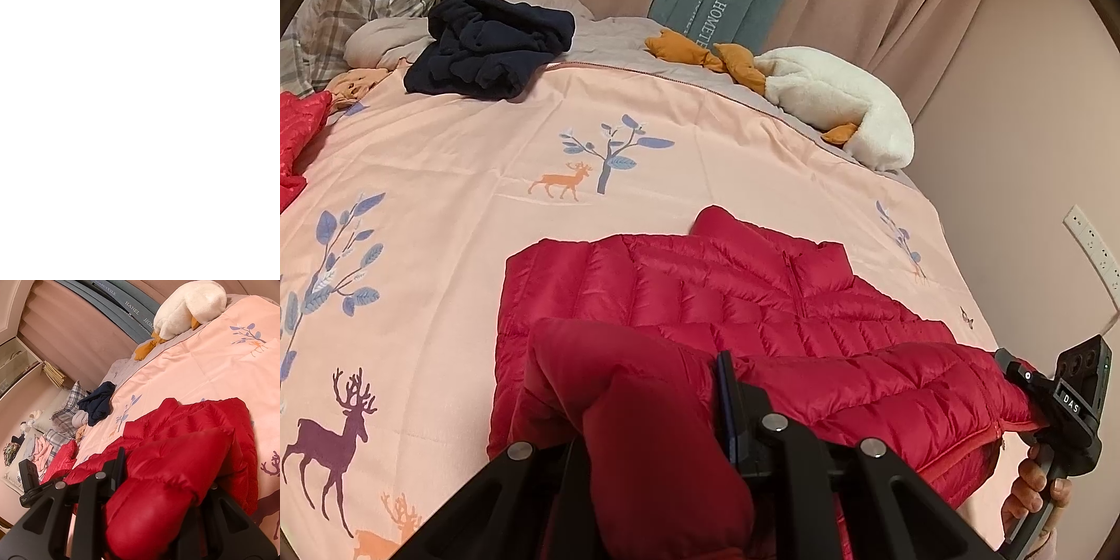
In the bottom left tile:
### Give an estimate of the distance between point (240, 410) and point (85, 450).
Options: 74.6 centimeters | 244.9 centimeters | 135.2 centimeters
74.6 centimeters

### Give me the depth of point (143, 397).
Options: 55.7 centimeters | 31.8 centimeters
55.7 centimeters

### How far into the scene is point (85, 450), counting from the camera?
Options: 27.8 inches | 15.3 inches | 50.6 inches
27.8 inches

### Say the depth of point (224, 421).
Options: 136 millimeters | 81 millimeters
136 millimeters

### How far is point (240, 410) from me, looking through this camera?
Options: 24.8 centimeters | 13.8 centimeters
13.8 centimeters

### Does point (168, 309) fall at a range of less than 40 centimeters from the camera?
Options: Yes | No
No

